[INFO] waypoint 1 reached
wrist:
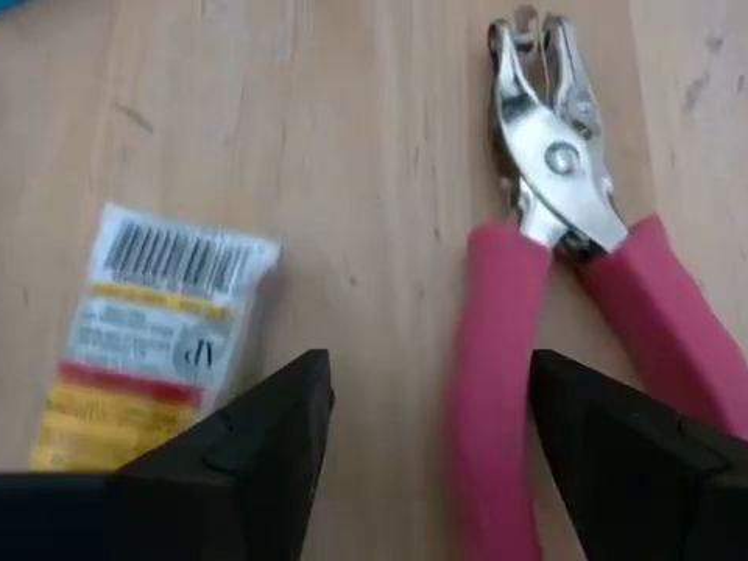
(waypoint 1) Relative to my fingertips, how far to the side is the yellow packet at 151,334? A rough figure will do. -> left 5 cm
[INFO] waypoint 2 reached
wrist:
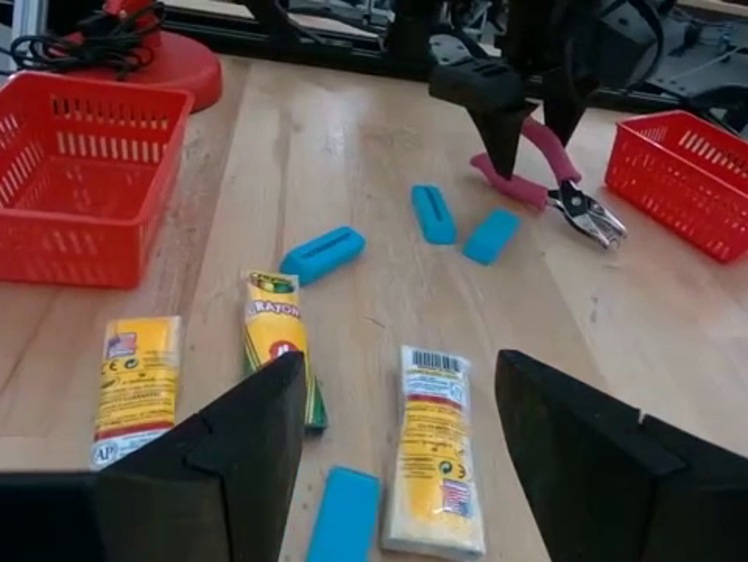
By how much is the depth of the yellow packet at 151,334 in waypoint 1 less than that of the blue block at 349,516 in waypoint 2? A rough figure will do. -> 12 cm
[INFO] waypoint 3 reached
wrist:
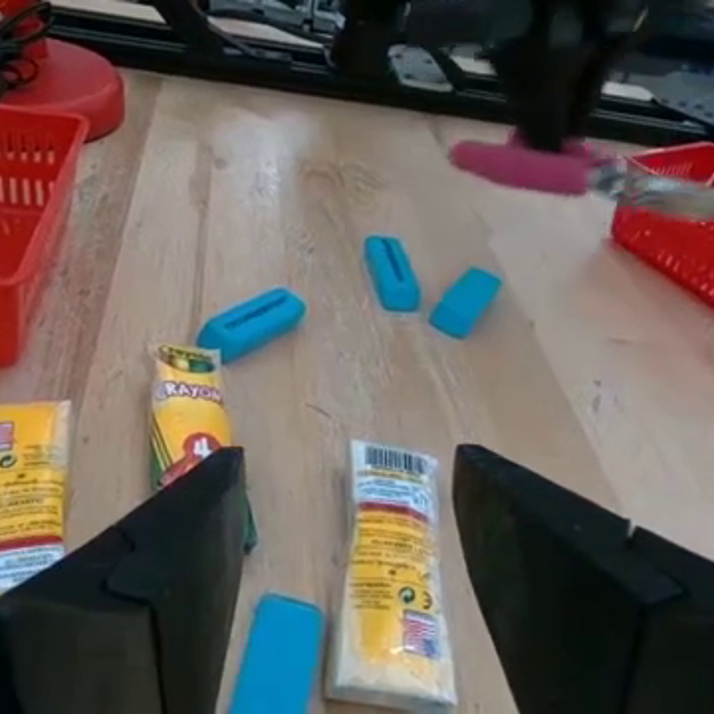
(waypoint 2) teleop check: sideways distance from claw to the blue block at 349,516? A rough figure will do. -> left 1 cm
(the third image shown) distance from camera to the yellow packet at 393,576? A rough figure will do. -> approximately 22 cm
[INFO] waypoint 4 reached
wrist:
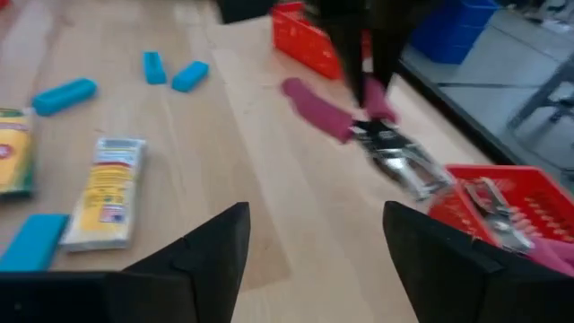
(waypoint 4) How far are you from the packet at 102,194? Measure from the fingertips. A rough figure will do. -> approximately 17 cm
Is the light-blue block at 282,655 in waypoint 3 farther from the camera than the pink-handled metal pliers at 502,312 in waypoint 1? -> yes
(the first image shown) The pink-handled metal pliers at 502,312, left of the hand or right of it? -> right
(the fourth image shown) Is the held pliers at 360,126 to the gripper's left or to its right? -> right
